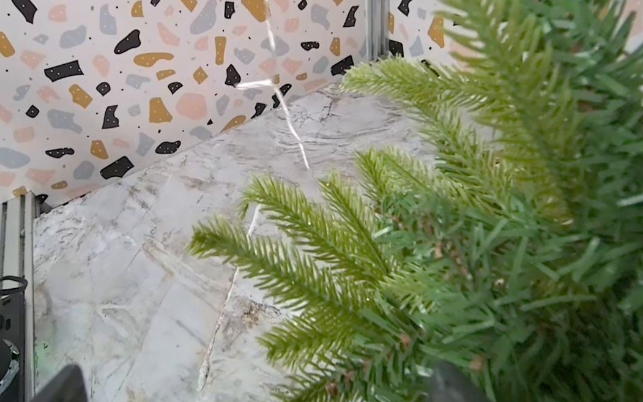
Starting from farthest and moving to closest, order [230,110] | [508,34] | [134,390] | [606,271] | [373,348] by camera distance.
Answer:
[230,110]
[134,390]
[373,348]
[606,271]
[508,34]

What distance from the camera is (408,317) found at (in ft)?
0.570

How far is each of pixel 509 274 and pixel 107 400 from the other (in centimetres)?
43.9

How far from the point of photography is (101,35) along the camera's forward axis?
0.585m

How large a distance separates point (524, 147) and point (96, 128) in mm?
702

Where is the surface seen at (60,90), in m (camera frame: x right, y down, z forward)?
(-0.421, -0.166, 0.593)

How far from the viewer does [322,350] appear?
0.186 m

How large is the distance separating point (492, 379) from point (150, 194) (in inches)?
23.13

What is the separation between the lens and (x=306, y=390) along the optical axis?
166 millimetres

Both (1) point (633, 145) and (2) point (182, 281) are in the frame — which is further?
(2) point (182, 281)

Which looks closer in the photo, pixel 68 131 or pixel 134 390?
pixel 134 390

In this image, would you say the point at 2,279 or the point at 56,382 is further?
the point at 2,279

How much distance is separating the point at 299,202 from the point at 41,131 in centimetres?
62.1

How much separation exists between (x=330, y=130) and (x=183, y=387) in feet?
1.387

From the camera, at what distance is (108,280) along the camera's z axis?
52.5cm

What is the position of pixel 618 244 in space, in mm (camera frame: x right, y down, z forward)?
(82, 10, 133)

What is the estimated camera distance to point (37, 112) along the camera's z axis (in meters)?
0.591

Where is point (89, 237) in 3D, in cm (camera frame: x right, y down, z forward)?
(-34.7, 5.1, 57.7)

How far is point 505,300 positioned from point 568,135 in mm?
48

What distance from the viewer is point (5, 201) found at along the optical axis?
63.9 cm

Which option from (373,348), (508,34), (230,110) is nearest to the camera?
(508,34)

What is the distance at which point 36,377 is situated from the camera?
0.446m

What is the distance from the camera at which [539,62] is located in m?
0.116
